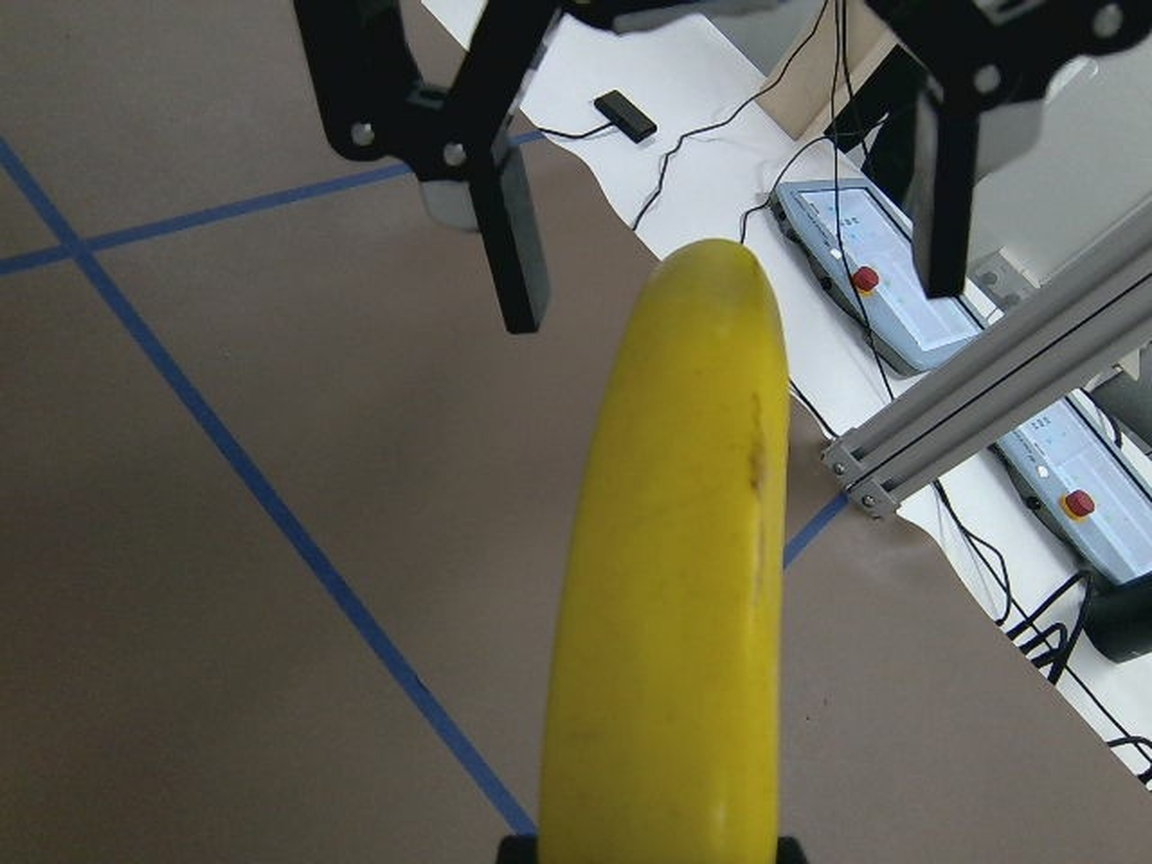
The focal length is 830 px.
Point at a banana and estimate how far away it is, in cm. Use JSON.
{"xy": [661, 746], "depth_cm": 10.7}
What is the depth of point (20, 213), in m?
0.46
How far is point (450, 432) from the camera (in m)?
0.51
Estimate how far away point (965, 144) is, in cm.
16.6
